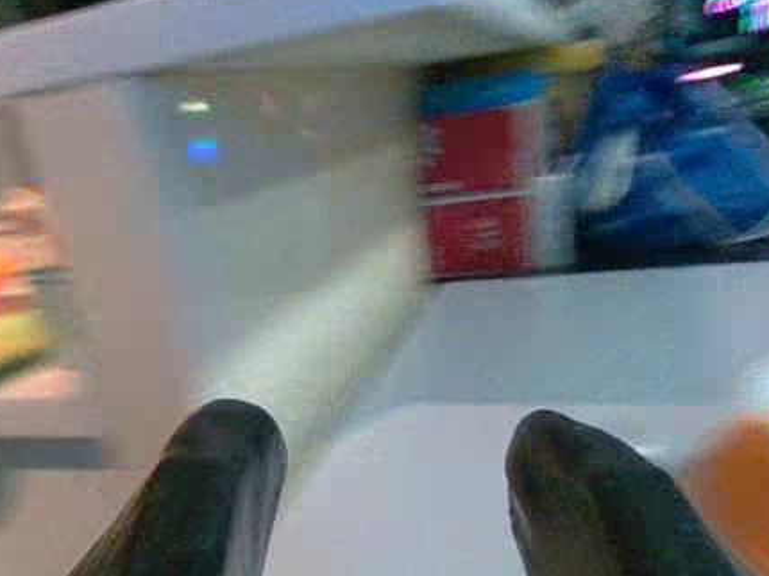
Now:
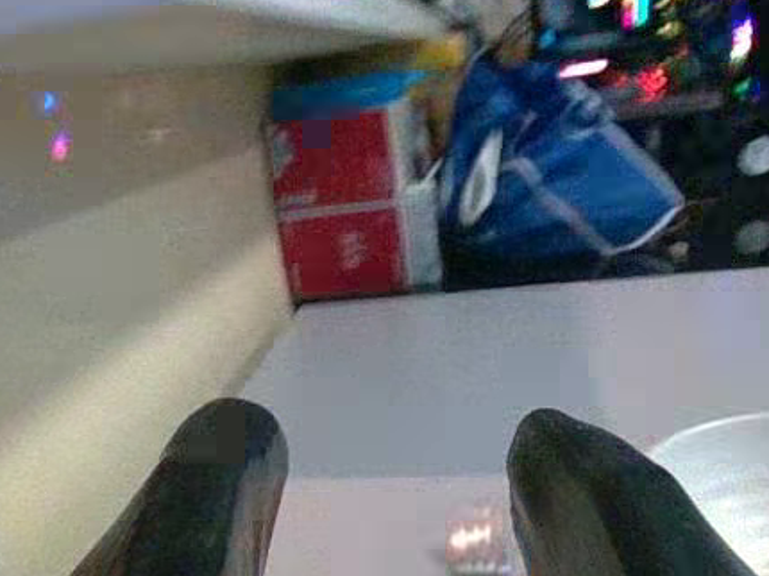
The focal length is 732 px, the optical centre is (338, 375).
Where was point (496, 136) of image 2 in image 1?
[633, 133]
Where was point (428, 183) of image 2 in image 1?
[560, 174]
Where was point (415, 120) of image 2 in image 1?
[549, 118]
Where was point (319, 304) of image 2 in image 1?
[456, 282]
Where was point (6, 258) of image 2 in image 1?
[242, 207]
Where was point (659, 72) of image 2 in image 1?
out of view
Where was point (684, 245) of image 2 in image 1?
out of view
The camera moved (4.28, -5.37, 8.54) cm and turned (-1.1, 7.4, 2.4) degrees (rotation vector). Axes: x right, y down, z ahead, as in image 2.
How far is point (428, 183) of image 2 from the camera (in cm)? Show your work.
In image 1: (560, 174)
Lens distortion: small
With the camera's turn undone = (560, 174) rotated by (1.1, -7.4, -2.4) degrees = (452, 158)
Disparity in y = 158 - 183 = -25 px
Pixels from centre = 158 - 375 = -217 px
Depth = (focal length · move down - pixels from centre · move ahead) / disparity = (732 · (-5.37) - (-217) · 8.54) / (-25) = (-3930.84 - (-1853.18)) / (-25) = -2077.66 / (-25) = 83.1 cm
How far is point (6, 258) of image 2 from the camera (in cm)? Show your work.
In image 1: (242, 207)
Lens distortion: small
With the camera's turn undone = (242, 207) rotated by (1.1, -7.4, -2.4) degrees = (135, 194)
Disparity in x = 135 - 6 = 129 px
Pixels from centre = 135 - 338 = -203 px
Depth = (focal length · move right - pixels from centre · move ahead) / disparity = (732 · 4.28 - (-203) · 8.54) / 129 = (3132.96 - (-1733.62)) / 129 = 4866.58 / 129 = 37.7 cm
